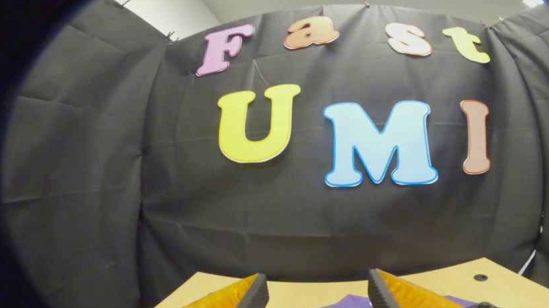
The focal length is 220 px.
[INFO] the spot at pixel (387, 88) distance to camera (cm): 72.3
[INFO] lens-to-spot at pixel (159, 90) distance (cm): 112.0
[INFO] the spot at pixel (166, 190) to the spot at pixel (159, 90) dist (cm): 69.6
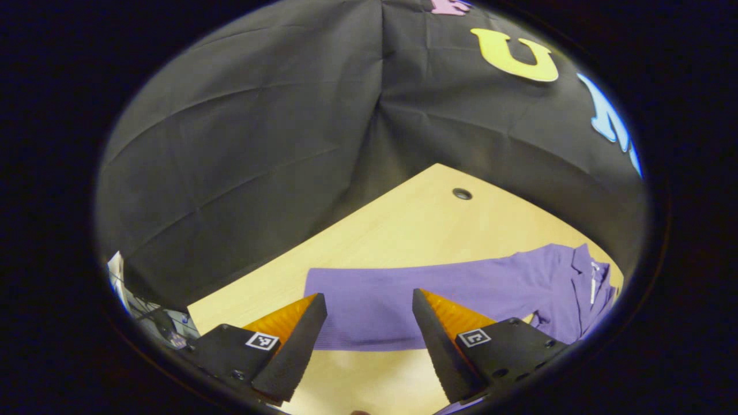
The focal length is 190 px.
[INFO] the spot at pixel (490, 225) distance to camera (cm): 32.4
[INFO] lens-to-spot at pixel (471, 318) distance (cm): 8.3
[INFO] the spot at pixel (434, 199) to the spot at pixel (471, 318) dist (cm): 34.3
